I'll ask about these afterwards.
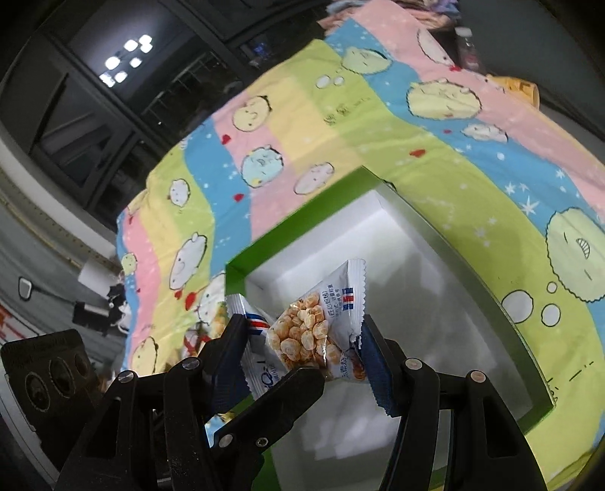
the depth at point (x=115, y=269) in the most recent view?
1.141 meters

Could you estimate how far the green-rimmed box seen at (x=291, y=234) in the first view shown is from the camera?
0.268 meters

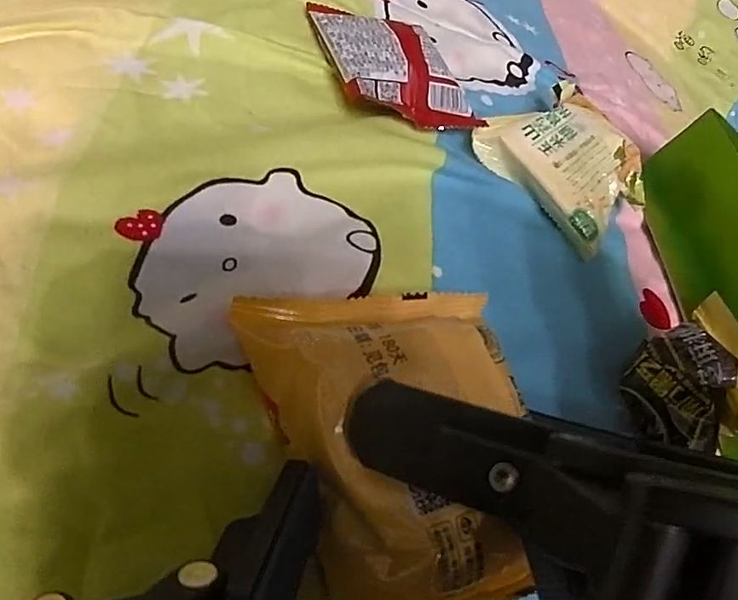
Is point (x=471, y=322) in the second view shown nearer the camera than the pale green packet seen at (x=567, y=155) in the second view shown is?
yes

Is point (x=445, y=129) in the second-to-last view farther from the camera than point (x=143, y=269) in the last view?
yes

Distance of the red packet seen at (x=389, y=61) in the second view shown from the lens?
0.193 meters

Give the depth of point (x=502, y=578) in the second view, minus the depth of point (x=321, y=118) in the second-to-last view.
-0.344 meters

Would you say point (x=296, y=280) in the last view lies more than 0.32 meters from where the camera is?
no

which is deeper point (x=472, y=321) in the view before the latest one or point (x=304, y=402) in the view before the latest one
point (x=472, y=321) in the view before the latest one

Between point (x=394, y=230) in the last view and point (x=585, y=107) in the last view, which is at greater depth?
point (x=585, y=107) in the last view

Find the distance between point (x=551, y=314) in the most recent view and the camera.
0.195 meters

